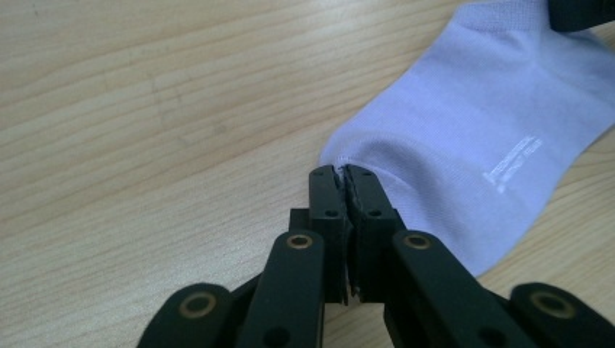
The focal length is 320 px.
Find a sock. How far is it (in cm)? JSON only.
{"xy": [470, 137], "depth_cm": 12.8}
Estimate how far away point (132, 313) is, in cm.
10.2
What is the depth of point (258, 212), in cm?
12.0
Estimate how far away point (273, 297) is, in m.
0.056
